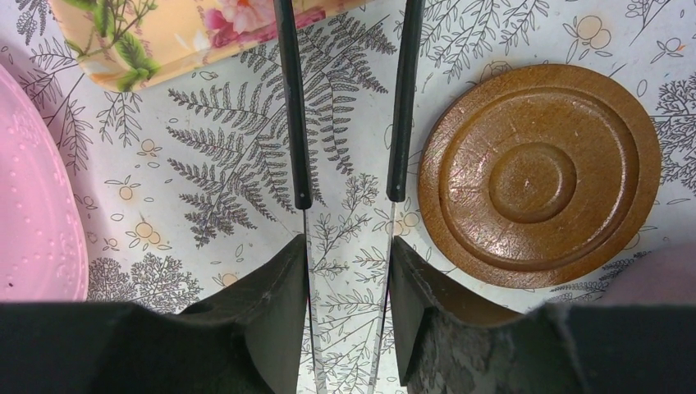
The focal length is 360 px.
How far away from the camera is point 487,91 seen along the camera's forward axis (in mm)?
159

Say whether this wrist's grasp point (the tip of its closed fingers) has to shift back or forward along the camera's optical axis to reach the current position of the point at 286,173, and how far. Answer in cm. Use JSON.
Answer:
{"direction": "forward", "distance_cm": 4.3}

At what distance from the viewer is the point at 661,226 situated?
177 mm

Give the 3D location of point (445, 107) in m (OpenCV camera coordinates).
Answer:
(0.046, -0.046, 0.173)

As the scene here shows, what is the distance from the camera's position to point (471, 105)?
0.530 ft

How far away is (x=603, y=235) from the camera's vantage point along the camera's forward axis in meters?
0.171

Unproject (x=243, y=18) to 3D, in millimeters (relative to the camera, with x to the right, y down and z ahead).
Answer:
(-52, -88, 169)

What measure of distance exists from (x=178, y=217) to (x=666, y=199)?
26.0cm

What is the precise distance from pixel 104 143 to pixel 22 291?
12.3 cm

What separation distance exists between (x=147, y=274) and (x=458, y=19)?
0.748ft

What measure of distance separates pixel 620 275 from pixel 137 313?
0.218 m

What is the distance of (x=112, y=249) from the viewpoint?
220mm

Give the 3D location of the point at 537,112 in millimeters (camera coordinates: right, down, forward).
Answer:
(85, -41, 161)

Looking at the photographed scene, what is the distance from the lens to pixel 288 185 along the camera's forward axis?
19.4 cm

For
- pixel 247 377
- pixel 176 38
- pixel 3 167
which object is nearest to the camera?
pixel 247 377

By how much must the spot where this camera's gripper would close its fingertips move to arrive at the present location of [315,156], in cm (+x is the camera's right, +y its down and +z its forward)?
(-1.8, -4.2, 3.9)

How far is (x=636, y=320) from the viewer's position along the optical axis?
0.033m

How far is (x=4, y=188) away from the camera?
0.212m

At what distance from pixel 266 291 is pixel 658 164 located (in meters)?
0.179

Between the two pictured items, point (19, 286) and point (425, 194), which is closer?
point (425, 194)

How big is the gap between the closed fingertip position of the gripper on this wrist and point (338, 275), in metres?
0.062

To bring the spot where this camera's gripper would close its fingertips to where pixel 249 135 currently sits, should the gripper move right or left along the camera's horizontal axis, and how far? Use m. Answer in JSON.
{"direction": "left", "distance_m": 0.054}

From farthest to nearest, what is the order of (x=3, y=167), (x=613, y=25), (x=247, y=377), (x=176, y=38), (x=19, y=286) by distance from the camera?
(x=19, y=286)
(x=3, y=167)
(x=176, y=38)
(x=613, y=25)
(x=247, y=377)

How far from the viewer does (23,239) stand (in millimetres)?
220

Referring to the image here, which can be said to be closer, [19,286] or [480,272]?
[480,272]

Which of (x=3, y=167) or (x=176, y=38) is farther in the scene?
(x=3, y=167)

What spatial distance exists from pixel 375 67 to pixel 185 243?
0.149m
